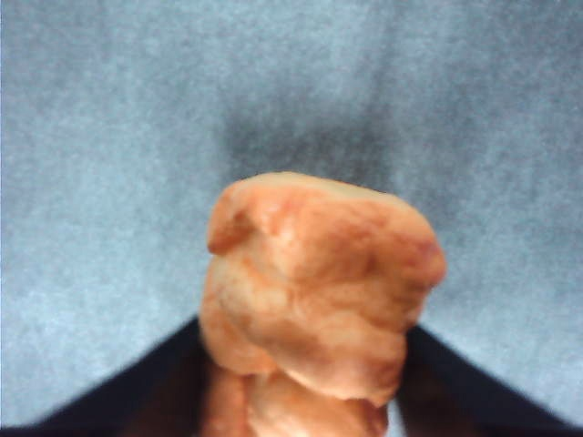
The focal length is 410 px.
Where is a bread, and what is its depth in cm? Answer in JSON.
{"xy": [314, 291], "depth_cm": 7.6}
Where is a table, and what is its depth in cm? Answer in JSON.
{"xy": [91, 182], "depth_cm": 13.5}
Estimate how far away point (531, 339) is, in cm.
13.1
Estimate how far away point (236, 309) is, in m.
0.08
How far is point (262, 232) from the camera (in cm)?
7.9
